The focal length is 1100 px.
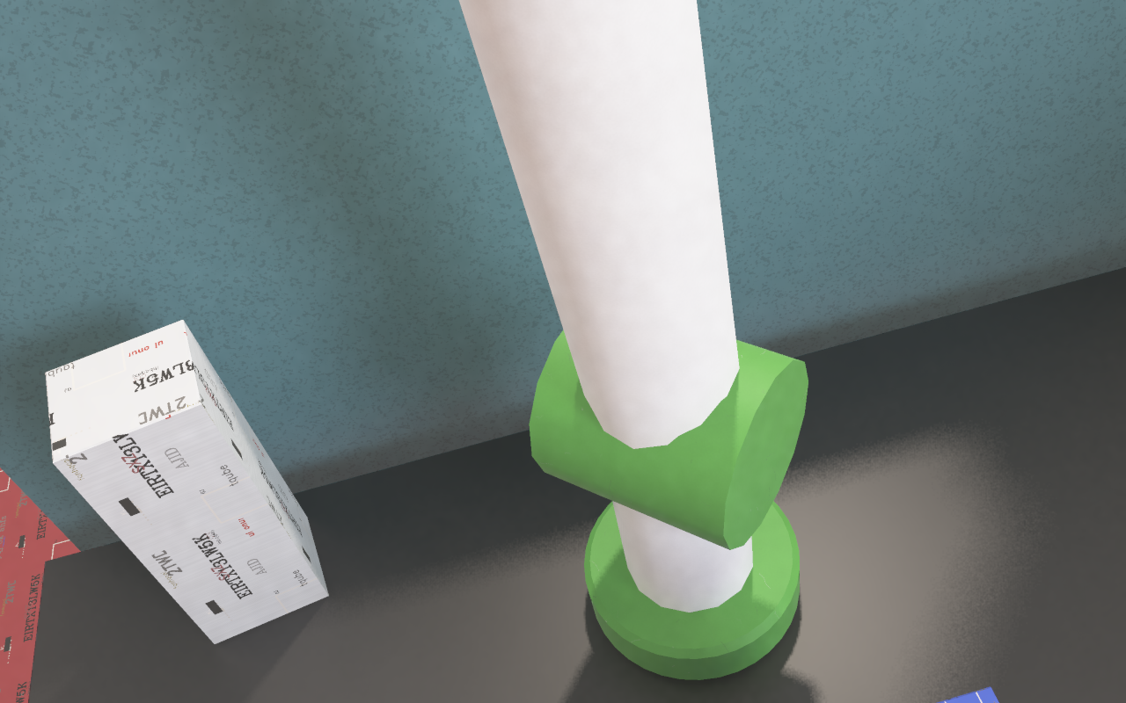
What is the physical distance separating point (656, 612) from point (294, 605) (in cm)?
23.2

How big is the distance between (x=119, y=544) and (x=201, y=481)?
0.682ft

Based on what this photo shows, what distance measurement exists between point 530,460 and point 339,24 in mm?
310

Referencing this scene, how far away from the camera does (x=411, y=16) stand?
1.853 feet

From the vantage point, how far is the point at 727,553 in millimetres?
574

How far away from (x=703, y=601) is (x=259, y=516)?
25.1 cm

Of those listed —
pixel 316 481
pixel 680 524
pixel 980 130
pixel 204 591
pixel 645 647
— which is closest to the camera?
pixel 680 524

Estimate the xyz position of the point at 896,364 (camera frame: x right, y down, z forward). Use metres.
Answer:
(0.224, 0.009, 0.738)

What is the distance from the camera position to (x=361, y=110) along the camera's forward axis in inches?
23.59

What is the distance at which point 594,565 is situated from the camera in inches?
25.04

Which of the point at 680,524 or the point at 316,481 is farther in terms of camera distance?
the point at 316,481

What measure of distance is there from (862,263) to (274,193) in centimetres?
40.5

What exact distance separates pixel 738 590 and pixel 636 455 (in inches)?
6.24

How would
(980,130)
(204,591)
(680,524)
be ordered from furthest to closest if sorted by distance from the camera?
1. (980,130)
2. (204,591)
3. (680,524)

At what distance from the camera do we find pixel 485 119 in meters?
0.620

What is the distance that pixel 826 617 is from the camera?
63.0 centimetres

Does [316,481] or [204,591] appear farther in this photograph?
[316,481]

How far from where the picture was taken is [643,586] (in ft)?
2.005

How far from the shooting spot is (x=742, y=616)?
0.601 metres

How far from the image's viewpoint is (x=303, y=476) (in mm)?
817

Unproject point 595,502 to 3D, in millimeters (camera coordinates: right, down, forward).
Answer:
(21, 97, 705)

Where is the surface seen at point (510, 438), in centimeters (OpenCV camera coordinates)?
(-3.6, 6.0, 74.9)
